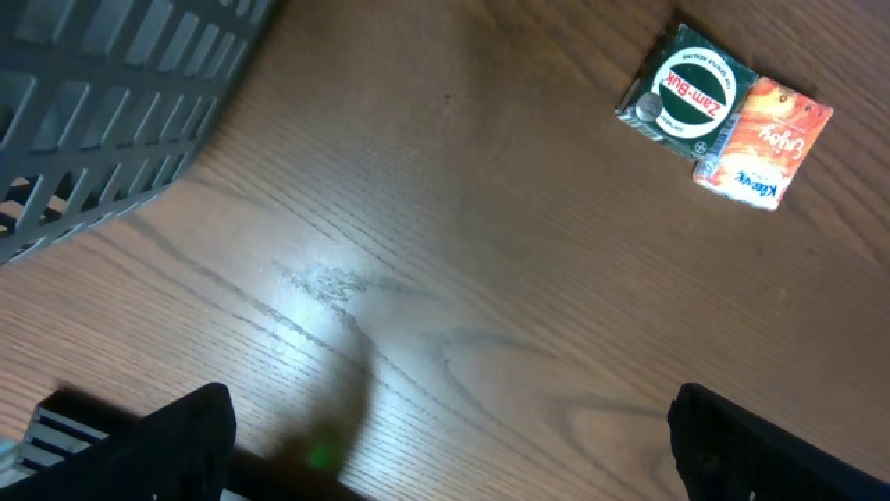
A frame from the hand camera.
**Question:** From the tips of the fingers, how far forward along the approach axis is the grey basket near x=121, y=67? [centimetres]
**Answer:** 10.5

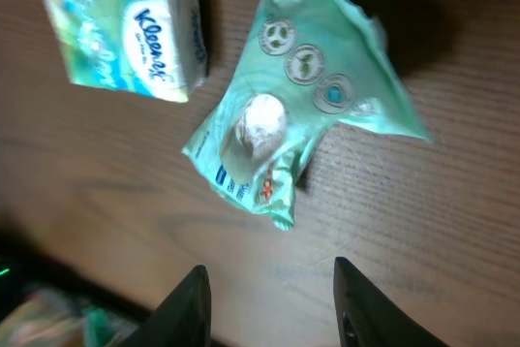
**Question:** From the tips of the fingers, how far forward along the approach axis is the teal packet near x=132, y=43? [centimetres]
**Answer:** 7.3

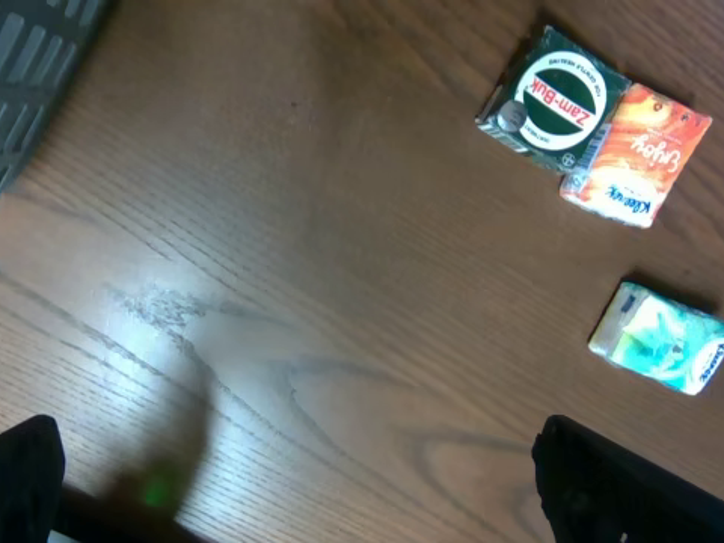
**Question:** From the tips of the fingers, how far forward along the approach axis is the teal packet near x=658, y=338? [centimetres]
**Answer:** 19.6

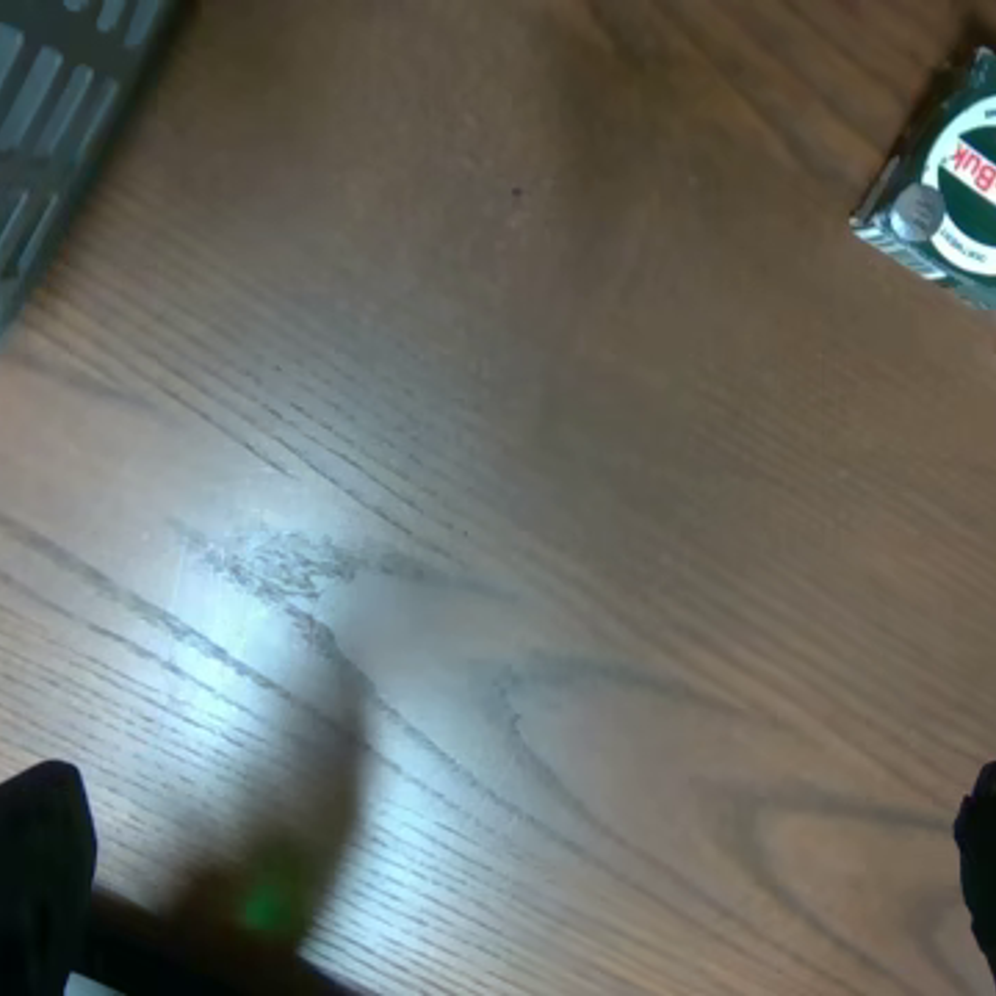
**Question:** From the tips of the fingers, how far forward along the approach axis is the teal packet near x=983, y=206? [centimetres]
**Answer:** 23.1

